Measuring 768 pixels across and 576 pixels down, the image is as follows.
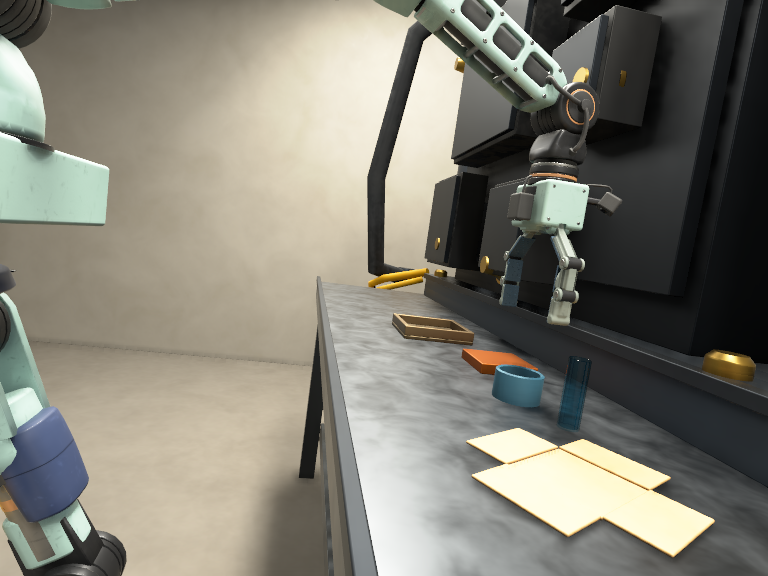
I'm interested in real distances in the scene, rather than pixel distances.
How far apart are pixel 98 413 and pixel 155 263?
4.165 feet

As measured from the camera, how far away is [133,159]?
3.066 meters

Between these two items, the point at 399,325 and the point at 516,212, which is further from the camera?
the point at 399,325

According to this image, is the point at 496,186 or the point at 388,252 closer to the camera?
the point at 496,186

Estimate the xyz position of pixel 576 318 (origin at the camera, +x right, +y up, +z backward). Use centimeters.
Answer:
(39.1, -6.2, -93.5)

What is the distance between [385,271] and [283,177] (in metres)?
1.502

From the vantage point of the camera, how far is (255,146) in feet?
10.413

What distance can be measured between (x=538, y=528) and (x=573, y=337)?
0.520 meters

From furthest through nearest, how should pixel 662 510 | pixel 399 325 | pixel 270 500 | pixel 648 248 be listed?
pixel 270 500
pixel 399 325
pixel 648 248
pixel 662 510

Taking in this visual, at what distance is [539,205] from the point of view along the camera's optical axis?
60.3cm

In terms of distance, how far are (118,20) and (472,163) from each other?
280.2 cm

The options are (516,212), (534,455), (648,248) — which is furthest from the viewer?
(648,248)

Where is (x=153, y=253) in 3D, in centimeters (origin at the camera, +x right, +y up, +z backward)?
(-157.9, 23.6, -315.4)

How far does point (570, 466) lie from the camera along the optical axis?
44.1 centimetres

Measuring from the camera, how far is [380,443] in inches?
17.34

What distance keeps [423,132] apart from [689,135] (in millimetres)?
2823

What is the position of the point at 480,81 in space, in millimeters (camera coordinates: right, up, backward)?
(276, 592, -1319)

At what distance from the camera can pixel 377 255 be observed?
205.6 cm

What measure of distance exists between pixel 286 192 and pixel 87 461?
204.5cm

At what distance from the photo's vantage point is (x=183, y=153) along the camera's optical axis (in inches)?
122.39

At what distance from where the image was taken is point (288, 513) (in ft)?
5.282

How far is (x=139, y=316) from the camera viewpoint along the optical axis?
3.189 m

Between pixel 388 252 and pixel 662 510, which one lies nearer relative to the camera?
pixel 662 510
